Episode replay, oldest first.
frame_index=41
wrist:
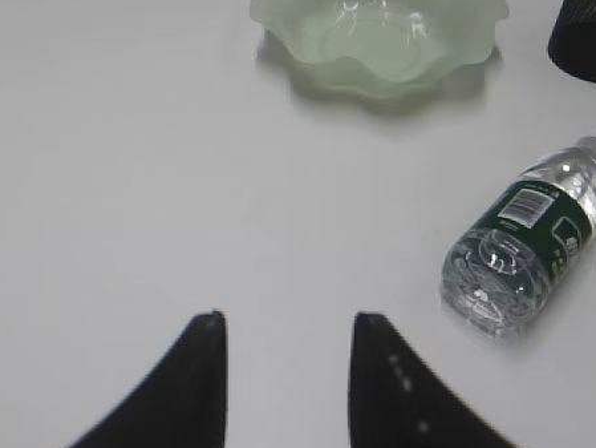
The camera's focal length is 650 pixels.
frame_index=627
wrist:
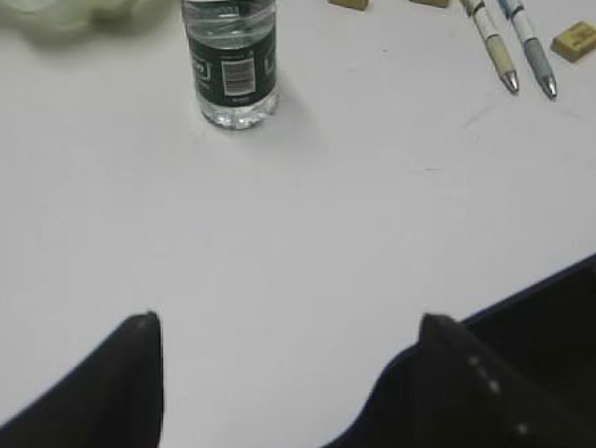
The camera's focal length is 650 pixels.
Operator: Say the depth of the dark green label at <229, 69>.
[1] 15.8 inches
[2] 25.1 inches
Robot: 1
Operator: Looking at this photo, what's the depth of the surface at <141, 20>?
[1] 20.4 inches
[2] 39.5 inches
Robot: 1
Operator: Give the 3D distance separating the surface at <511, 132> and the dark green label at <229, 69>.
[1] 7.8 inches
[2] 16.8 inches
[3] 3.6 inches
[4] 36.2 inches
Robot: 1
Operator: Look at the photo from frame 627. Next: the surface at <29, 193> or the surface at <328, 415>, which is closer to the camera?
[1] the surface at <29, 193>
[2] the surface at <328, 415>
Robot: 2
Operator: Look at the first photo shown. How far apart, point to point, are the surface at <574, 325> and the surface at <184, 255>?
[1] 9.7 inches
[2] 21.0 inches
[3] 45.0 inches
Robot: 1
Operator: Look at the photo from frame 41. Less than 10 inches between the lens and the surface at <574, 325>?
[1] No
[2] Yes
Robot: 1
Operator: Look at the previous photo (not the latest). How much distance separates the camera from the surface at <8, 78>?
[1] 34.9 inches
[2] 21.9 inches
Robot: 2
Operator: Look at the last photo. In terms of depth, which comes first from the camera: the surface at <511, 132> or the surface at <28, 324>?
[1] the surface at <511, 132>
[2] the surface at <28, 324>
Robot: 2
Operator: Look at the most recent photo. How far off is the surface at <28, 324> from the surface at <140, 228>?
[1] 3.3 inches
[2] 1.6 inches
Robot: 1
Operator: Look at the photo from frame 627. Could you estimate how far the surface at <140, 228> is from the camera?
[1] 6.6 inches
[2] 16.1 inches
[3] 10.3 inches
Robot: 2
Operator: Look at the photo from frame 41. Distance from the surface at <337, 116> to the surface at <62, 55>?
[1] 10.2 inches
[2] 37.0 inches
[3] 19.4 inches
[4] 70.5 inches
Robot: 1
